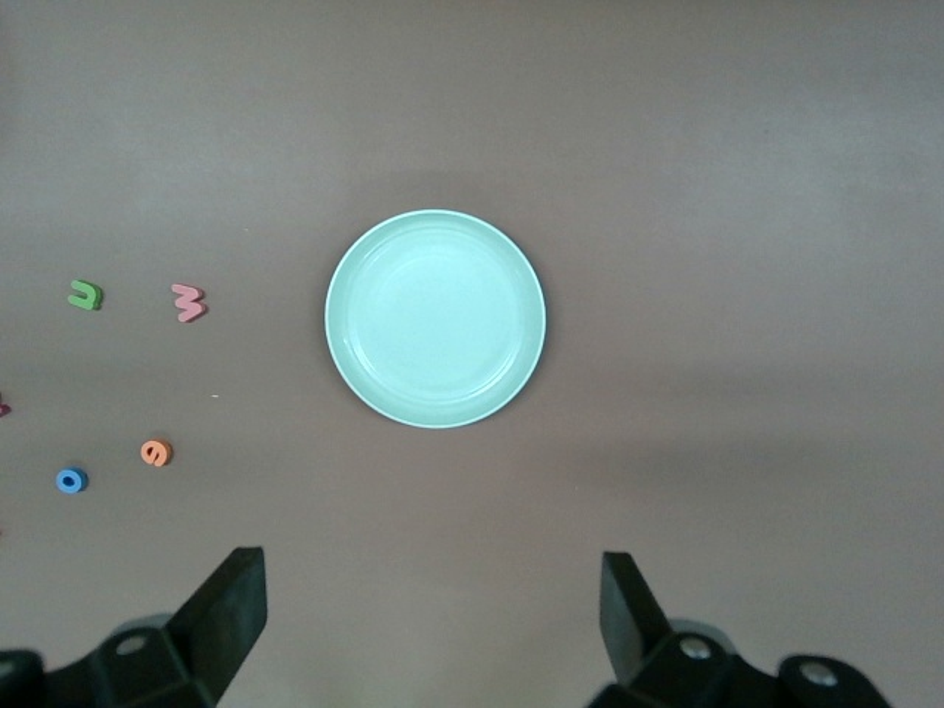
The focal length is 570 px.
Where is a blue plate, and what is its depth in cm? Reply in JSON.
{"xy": [434, 310], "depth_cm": 53.1}
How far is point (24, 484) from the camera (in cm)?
57.3
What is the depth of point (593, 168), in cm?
51.3
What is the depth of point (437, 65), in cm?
49.7
